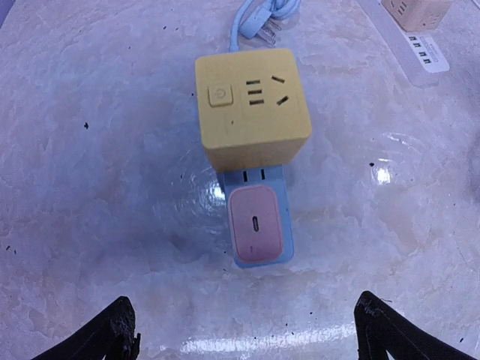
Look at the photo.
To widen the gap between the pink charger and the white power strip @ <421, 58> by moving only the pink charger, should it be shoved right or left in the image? Left
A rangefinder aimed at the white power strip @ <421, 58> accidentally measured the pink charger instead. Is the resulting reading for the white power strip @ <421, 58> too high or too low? Too low
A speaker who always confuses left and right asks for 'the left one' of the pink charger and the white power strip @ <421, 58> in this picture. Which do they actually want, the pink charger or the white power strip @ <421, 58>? The white power strip
